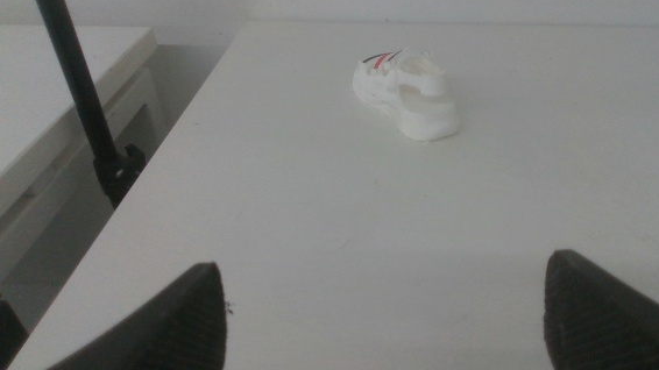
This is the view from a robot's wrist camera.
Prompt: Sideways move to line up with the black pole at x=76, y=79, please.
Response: From here, 24.1 centimeters to the left.

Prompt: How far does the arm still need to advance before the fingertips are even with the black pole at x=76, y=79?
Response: That'd be 32.3 centimeters.

